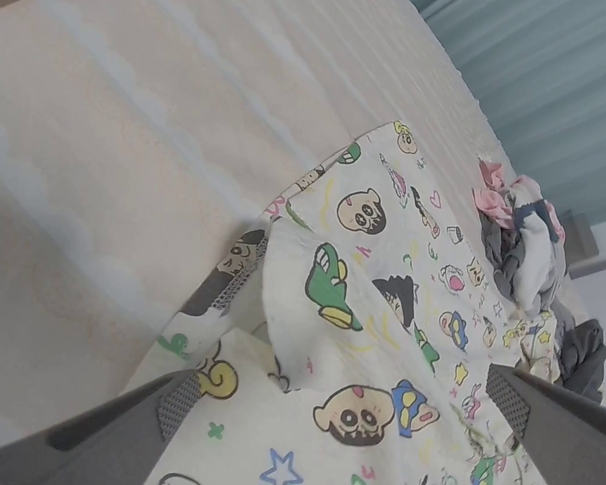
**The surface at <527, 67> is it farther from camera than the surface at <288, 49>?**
yes

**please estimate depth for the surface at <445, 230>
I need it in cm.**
34.6 cm

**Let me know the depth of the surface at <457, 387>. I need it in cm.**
23.9 cm

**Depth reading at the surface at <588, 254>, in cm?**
138.3 cm

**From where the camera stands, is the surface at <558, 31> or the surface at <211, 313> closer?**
the surface at <211, 313>

